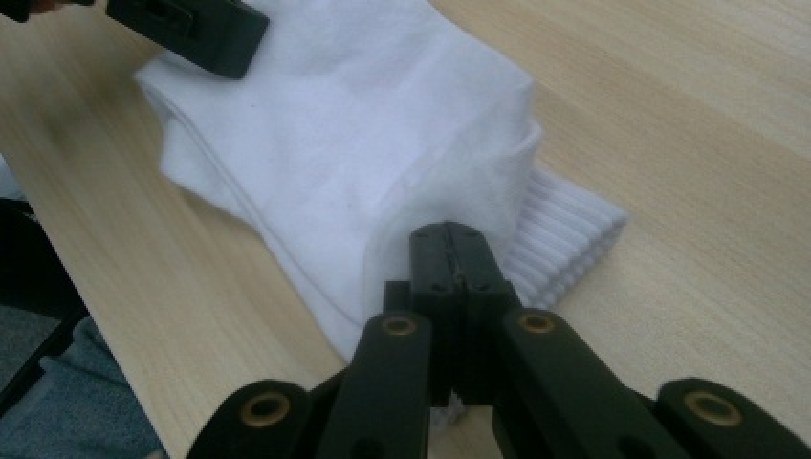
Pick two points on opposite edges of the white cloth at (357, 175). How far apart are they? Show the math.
Actual span ~ 8.4 cm
Opposite edges: (276, 256), (487, 48)
Span in the image = sqrt((487 - 276)**2 + (256 - 48)**2) = 296 px
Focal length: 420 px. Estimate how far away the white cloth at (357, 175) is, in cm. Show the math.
Depth = focal length * actual span / span in the image = 420 * 8.4 / 296 = 11.9 cm
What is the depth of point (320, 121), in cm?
12.2
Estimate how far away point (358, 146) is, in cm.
11.5
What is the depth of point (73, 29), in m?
0.204
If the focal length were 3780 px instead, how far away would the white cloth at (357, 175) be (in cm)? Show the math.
Depth = focal length * actual span / span in the image = 3780 * 8.4 / 296 = 107.3 cm
